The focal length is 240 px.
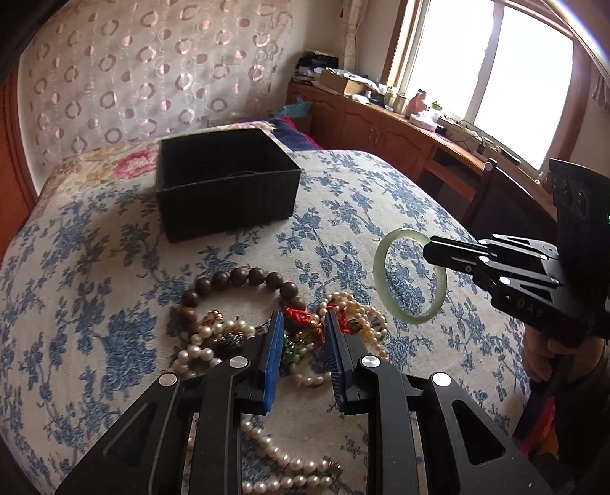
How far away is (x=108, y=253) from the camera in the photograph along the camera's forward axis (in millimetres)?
166

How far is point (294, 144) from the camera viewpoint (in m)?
1.105

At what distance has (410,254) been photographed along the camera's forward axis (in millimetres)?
240

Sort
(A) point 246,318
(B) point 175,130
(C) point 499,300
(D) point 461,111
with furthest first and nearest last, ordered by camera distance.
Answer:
1. (B) point 175,130
2. (D) point 461,111
3. (A) point 246,318
4. (C) point 499,300

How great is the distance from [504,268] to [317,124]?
1.933 meters

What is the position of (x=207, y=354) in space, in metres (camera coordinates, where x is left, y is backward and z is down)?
(0.057, -0.122, 0.056)

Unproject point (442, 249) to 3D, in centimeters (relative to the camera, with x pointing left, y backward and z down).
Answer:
(-10.3, -15.3, -0.7)

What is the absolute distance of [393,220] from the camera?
27.6cm

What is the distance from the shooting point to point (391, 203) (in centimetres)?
30.3

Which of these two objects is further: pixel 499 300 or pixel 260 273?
pixel 260 273

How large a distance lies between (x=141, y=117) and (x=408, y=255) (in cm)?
206.8

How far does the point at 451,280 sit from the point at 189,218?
0.272m

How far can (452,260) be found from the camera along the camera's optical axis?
14.4cm

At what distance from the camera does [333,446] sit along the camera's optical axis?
109mm

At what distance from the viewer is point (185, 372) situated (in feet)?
0.385

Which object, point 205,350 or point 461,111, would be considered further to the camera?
point 461,111

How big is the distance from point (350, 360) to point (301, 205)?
207mm
